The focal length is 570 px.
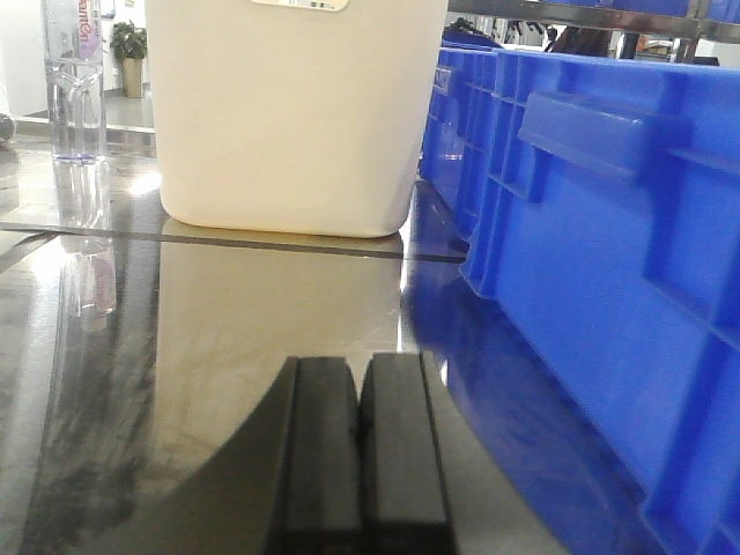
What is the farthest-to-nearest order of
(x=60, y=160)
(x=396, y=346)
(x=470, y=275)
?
(x=60, y=160) > (x=470, y=275) > (x=396, y=346)

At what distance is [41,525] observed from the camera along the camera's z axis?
198mm

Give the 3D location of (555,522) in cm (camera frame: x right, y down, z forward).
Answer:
(7.4, 10.3, 22.2)

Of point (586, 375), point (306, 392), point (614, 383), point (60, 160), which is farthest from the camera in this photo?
point (60, 160)

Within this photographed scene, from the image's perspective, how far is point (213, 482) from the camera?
0.244 ft

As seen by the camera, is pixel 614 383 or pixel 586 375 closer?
pixel 614 383

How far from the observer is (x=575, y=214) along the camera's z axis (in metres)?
0.288

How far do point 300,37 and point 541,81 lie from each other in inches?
7.67

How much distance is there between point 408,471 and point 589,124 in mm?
205

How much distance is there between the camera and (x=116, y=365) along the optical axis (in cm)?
29.3

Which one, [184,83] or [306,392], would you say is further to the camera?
[184,83]

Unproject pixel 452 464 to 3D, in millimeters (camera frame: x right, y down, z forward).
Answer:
(13, 30, 81)

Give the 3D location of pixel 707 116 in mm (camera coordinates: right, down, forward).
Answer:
(118, -47, 197)

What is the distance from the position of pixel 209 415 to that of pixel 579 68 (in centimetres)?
23.6

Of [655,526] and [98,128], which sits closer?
[655,526]

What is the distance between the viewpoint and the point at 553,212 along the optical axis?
313 millimetres

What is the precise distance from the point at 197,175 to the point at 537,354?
297mm

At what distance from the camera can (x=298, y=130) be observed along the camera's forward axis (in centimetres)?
45.6

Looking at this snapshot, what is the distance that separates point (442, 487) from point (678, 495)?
7.09 inches

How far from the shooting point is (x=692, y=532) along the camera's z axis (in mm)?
203

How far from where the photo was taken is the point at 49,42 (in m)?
0.589

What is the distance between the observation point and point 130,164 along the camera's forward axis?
0.676m

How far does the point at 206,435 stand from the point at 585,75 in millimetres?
235
